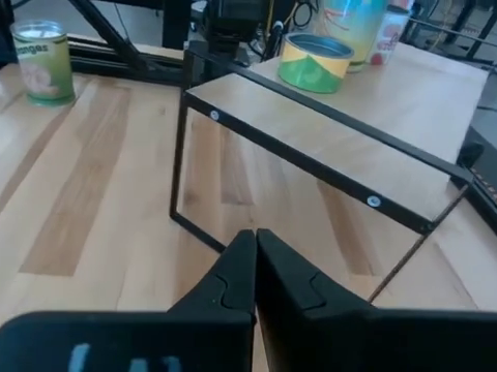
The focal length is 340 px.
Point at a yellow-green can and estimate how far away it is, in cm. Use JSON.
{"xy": [320, 60], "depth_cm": 29.3}
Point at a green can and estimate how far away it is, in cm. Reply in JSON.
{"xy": [41, 62], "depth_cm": 44.8}
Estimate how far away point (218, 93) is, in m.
0.277
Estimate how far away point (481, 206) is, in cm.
45.5
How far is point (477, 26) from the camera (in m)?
3.520
